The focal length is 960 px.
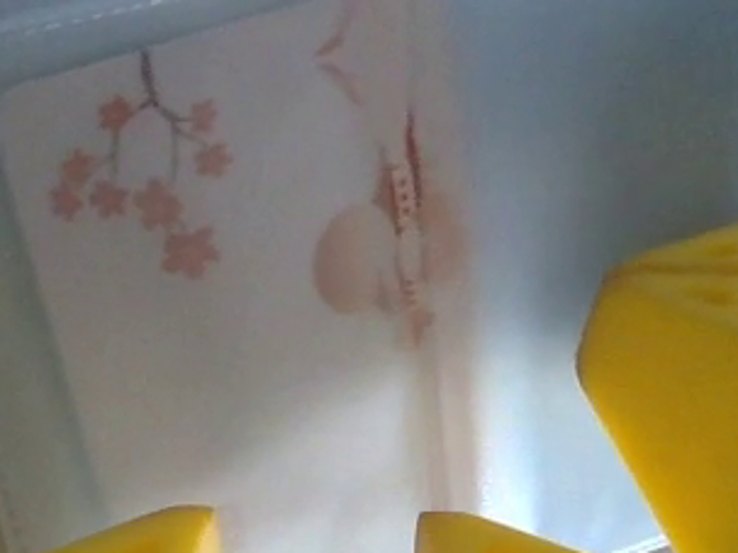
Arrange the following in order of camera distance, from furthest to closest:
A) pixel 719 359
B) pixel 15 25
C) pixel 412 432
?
pixel 412 432 > pixel 719 359 > pixel 15 25

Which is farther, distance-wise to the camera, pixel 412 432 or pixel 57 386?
pixel 412 432

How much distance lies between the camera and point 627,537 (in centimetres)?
15.3

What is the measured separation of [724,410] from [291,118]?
5.4 cm

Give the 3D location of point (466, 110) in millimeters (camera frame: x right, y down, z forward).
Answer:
(12, -20, 115)

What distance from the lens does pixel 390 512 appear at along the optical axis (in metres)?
0.123

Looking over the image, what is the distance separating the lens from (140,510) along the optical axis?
102 mm

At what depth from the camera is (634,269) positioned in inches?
4.74

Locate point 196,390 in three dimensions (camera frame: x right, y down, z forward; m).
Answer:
(-0.018, 0.012, 0.101)

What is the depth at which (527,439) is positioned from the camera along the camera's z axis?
13.6 cm

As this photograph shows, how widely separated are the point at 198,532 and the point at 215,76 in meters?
0.043

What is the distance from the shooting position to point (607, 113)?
12.7cm

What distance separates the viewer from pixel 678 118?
133 mm

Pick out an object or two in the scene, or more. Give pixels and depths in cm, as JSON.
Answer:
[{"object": "white credit card", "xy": [230, 247], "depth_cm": 9.9}]

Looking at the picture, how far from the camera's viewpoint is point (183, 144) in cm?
9.3

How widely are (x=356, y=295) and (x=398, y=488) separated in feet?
0.090

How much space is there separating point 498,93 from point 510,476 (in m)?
0.054
